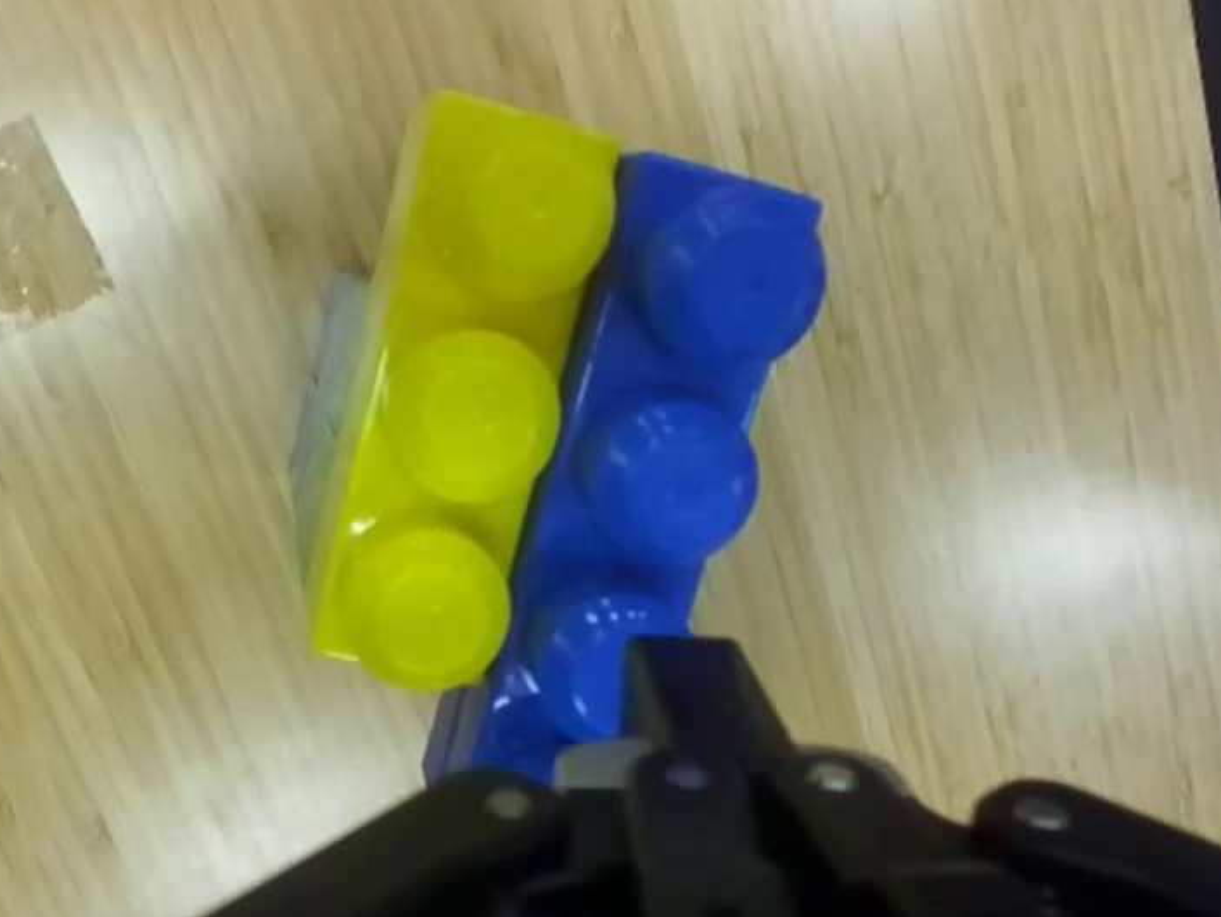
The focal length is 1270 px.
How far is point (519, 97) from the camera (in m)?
0.361
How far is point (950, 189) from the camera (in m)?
0.386
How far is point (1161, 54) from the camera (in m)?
0.385
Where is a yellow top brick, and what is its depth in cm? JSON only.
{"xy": [507, 203], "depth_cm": 18.7}
